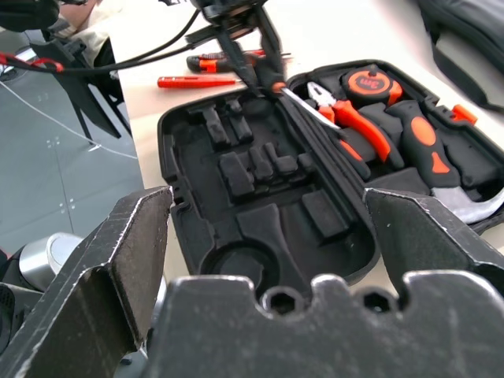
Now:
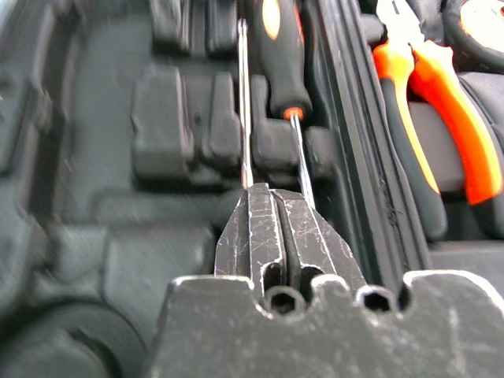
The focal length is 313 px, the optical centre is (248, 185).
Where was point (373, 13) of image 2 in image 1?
[308, 98]
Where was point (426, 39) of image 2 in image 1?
[337, 100]
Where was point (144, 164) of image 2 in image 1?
[236, 191]
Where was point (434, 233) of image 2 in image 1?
[365, 177]
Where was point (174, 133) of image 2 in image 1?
[243, 175]
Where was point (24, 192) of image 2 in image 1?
[197, 213]
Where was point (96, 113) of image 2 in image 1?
[202, 182]
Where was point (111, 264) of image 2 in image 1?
[241, 225]
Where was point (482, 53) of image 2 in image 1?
[366, 96]
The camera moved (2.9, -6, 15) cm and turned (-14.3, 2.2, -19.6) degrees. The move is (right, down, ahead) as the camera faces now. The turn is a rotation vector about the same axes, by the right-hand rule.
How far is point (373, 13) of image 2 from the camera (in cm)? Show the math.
Same point in image 1: (308, 98)
Lens distortion: small
Without the rotation = (308, 98) rotated by (14.3, -2.2, 19.6) degrees = (343, 35)
Disparity in x = 343 − 373 = -30 px
Pixels from centre = 343 − 248 = 95 px
Depth = (focal length × move right − pixels from centre × move ahead) / disparity = (313 × 2.9 − 95 × 15) / (-30) = (907.7 − 1425) / (-30) = -517.3 / (-30) = 17.2 cm
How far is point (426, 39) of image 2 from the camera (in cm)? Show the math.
Same point in image 1: (337, 100)
Lens distortion: small
Without the rotation = (337, 100) rotated by (14.3, -2.2, 19.6) degrees = (371, 49)
Disparity in x = 371 − 426 = -55 px
Pixels from centre = 371 − 248 = 123 px
Depth = (focal length × move right − pixels from centre × move ahead) / disparity = (313 × 2.9 − 123 × 15) / (-55) = (907.7 − 1845) / (-55) = -937.3 / (-55) = 17.0 cm
